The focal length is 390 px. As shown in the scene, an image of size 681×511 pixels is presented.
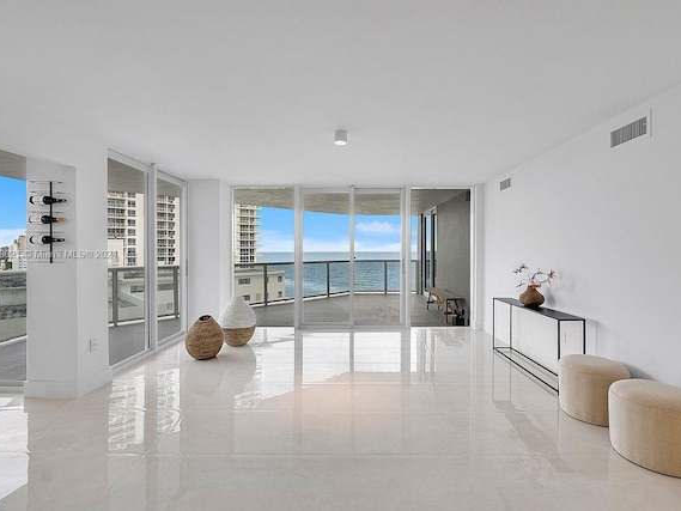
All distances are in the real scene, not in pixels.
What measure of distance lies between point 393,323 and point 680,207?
4632 mm

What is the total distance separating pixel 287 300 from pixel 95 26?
276 inches

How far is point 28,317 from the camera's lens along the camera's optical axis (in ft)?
12.1

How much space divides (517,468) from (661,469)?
2.71 feet

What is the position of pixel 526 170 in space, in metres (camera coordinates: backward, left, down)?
(-4.93, -2.36, -1.08)

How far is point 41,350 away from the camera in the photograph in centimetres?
369

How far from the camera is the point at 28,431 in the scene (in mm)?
2979

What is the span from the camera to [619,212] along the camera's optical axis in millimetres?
3213

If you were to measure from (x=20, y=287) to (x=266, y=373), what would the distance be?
2.66 meters

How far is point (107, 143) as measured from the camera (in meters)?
4.14

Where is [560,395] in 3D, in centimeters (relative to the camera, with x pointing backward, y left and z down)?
(-325, -185, 118)

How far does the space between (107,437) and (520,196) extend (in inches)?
199

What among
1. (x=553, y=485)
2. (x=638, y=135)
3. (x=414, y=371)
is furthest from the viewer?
(x=414, y=371)

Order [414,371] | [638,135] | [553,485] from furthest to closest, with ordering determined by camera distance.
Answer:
[414,371] → [638,135] → [553,485]

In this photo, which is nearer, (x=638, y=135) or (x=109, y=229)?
(x=638, y=135)

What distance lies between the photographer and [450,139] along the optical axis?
398cm

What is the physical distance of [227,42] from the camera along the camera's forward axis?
2160mm

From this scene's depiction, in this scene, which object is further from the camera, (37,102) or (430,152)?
(430,152)

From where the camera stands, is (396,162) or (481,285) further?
(481,285)

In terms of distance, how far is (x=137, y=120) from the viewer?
3454 millimetres

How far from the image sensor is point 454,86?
2.69 meters

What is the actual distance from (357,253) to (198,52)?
4743 mm

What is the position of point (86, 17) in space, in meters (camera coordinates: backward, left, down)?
(-1.95, 1.23, -1.16)
